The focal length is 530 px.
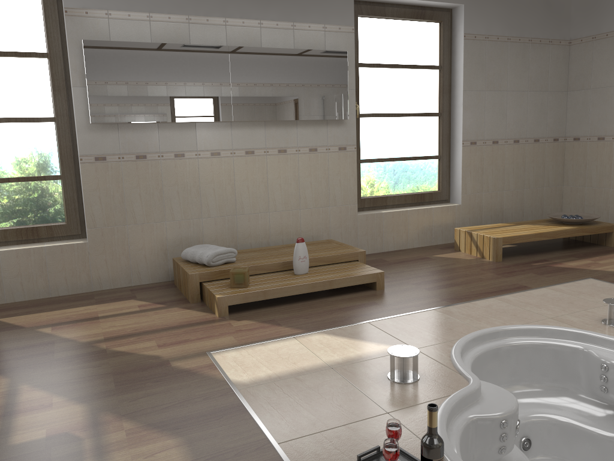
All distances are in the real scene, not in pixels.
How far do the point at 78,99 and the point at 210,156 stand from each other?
3.54ft

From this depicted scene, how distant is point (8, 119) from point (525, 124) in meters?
5.02

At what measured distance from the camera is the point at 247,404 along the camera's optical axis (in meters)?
2.30

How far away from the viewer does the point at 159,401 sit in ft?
7.76

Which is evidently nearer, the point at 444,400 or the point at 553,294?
the point at 444,400

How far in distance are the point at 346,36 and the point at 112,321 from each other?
317 centimetres

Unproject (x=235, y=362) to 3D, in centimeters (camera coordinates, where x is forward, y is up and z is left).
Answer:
(275, -68, 37)

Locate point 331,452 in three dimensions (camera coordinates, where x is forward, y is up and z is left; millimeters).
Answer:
(1930, -807, -88)

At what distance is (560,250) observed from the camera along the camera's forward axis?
511 centimetres

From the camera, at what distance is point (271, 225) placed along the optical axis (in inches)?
188

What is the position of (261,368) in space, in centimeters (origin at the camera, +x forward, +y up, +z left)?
(267, -69, 23)

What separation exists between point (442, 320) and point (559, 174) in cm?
378

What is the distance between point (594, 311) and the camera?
11.0 feet

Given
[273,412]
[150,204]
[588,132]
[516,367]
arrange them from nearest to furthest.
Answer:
[273,412] < [516,367] < [150,204] < [588,132]

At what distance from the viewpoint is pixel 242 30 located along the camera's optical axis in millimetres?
4429

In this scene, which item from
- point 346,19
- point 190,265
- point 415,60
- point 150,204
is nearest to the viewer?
point 190,265

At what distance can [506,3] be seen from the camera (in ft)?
18.2

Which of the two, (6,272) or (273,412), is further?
(6,272)

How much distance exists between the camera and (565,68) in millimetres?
6006

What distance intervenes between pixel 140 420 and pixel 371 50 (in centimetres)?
411

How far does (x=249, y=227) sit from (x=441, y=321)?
204 centimetres

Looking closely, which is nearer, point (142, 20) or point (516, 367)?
point (516, 367)

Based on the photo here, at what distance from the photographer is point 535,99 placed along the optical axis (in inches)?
231
